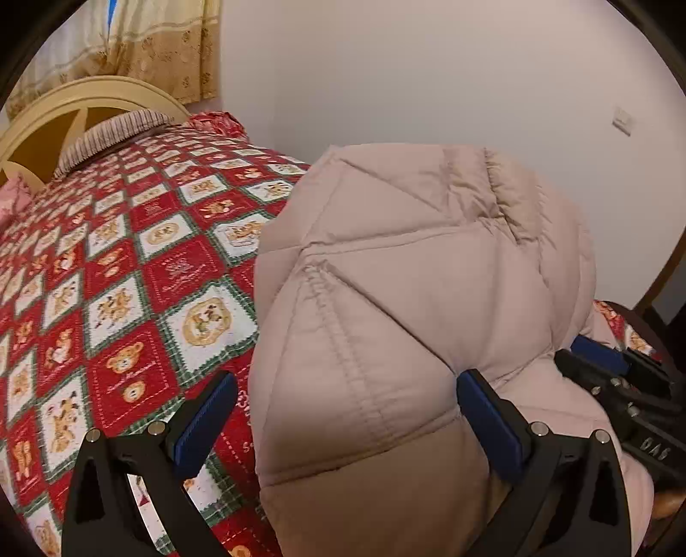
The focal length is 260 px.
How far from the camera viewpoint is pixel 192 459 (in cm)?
6.3

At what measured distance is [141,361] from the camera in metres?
0.129

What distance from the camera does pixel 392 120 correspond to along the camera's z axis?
3.683ft

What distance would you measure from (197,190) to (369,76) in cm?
129.7

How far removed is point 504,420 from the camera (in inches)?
2.75

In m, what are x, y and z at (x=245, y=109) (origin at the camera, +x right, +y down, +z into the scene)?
(-0.663, -1.308, 1.410)

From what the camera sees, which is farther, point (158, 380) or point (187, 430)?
point (158, 380)

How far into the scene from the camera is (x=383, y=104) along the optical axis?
3.580ft

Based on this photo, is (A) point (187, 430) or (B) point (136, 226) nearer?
(A) point (187, 430)

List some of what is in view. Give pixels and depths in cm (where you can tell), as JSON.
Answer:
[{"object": "quilt", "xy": [128, 278], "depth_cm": 17.5}, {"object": "headboard", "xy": [64, 107]}]

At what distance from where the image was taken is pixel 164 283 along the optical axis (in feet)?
0.581

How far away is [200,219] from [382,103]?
1.302 m

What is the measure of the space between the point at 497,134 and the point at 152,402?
1265mm

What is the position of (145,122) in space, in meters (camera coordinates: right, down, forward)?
(-0.884, -0.795, 0.754)

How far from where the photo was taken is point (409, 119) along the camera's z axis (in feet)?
3.472

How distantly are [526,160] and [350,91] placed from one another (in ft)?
3.240

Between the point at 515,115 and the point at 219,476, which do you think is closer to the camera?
the point at 219,476

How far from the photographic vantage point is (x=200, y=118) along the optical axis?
33.56 inches
